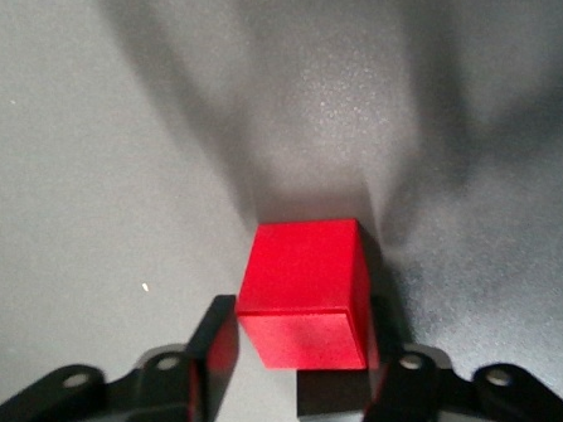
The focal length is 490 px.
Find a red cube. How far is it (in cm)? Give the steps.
Location: (304, 295)
Opposite edges: (302, 222), (302, 368)
Apparent size = 368 - 222 = 146 px
Physical size ≈ 4.7 cm
Depth = focal length · physical size / apparent size = 490 · 4.7 / 146 = 15.8 cm
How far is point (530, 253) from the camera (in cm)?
16.3
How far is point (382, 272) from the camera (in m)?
0.177
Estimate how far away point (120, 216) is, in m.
0.170
